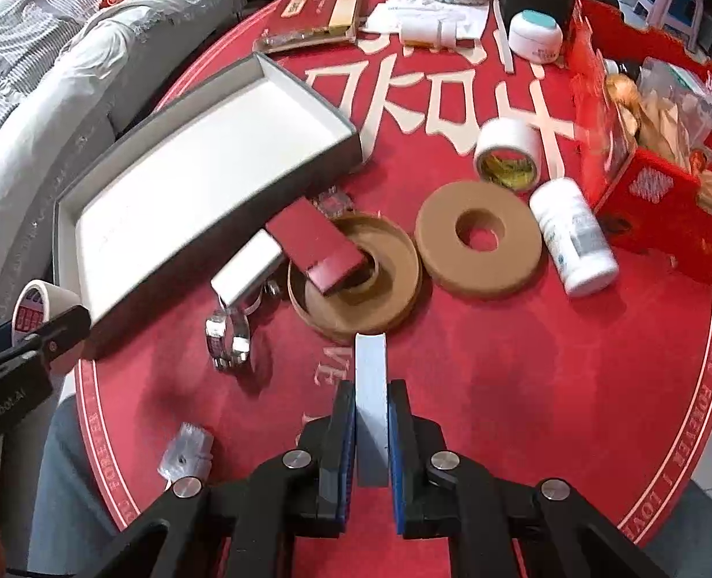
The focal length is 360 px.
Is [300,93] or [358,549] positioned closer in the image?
[358,549]

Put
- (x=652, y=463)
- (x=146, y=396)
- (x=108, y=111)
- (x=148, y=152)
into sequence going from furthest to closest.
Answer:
(x=108, y=111) → (x=148, y=152) → (x=146, y=396) → (x=652, y=463)

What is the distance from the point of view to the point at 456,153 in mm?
261

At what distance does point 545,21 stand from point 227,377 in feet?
1.50

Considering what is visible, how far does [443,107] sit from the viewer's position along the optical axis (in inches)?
11.19

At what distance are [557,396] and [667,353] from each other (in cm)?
10.0

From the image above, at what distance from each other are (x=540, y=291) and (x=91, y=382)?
13.86 inches

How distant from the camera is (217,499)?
6.3 centimetres

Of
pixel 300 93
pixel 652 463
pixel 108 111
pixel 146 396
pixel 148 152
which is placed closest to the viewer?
pixel 652 463

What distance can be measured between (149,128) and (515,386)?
414mm

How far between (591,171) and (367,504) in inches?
10.29

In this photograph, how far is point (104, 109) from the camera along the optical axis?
0.75 m

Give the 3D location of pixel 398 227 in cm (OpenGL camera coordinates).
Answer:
(2.7, 3.9, -22.1)

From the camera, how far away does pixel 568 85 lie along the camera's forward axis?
0.29m

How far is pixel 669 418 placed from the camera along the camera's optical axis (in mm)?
158

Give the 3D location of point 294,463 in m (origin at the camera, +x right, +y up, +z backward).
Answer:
(-0.014, -0.039, -0.073)

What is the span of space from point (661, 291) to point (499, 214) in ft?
0.47

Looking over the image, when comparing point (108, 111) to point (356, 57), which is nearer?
point (356, 57)

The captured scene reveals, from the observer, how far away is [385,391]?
0.10m

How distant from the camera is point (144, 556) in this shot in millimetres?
44

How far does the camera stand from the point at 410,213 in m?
0.24

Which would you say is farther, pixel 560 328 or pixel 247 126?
pixel 247 126

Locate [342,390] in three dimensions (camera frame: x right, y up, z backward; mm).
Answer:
(-4, -32, -109)
